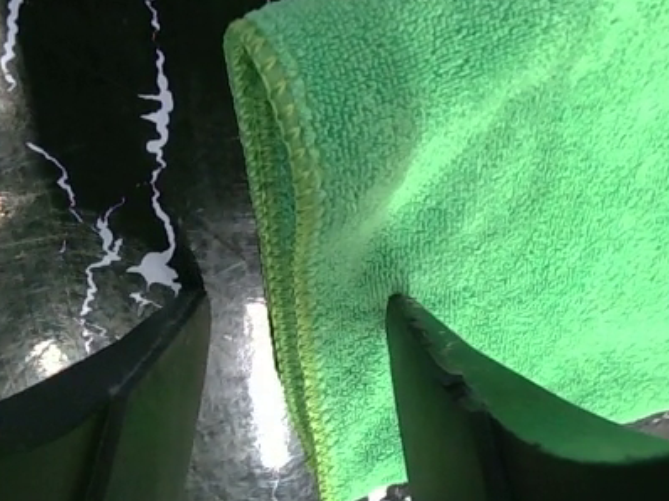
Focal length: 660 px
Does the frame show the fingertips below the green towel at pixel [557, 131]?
Yes
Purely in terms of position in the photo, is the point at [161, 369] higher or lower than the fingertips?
Lower
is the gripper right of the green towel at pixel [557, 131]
No
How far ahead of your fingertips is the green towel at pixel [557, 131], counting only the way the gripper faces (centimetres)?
1.4
